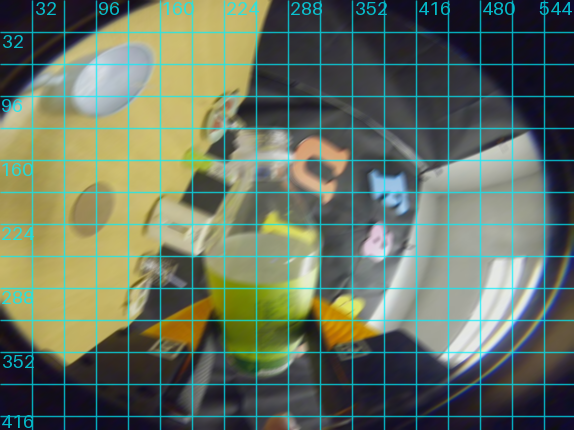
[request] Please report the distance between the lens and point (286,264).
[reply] Roughly 8.7 centimetres.
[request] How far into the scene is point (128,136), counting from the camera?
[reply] Roughly 24.3 centimetres.
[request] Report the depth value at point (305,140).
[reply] Roughly 86.0 centimetres.
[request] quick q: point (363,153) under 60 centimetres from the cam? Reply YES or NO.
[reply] NO.
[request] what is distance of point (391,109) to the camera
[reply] Roughly 80.2 centimetres.
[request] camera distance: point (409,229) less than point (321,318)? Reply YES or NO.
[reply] NO.
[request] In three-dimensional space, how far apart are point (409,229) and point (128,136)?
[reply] Roughly 150.0 centimetres.
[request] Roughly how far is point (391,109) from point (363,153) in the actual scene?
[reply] Roughly 37.9 centimetres.
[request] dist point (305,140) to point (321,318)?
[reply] Roughly 90.0 centimetres.
